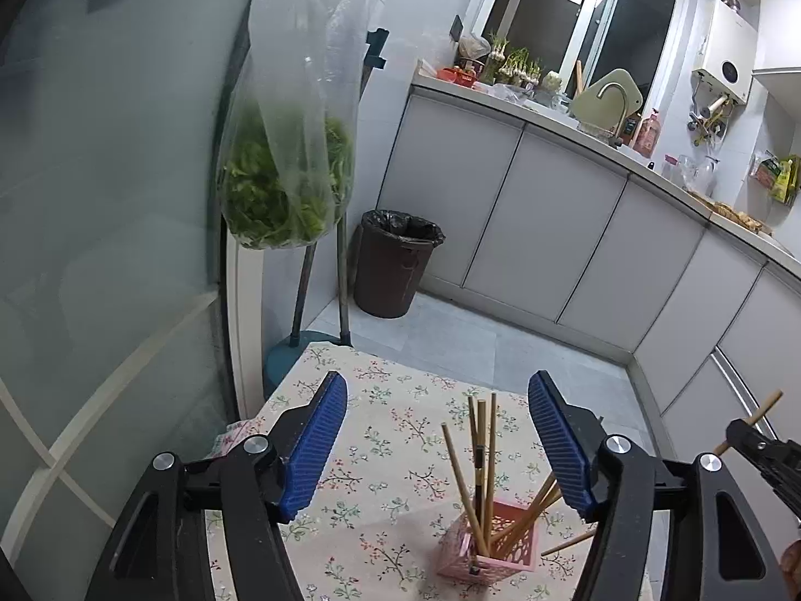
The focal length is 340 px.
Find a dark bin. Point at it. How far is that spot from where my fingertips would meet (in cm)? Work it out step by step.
Where the fingertips would meet: at (439, 381), depth ≈ 13.1 cm
Dark bin: at (398, 242), depth ≈ 98.6 cm
Forward = object depth - fingertip depth = 98.6 - 13.1 = 85.5 cm
Right of the fingertips ≈ -12.0 cm
Down from the fingertips ≈ -18.3 cm
Straight-line distance = √(forward² + right² + down²) = √(85.5² + (-12.0)² + (-18.3)²) = 88.3 cm
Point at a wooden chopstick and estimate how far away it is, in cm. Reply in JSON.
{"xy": [471, 519], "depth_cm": 25.8}
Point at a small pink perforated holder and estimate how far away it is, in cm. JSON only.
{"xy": [453, 561], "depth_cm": 26.0}
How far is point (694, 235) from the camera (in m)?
1.035
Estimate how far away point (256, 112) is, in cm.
17.0
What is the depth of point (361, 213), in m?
1.094
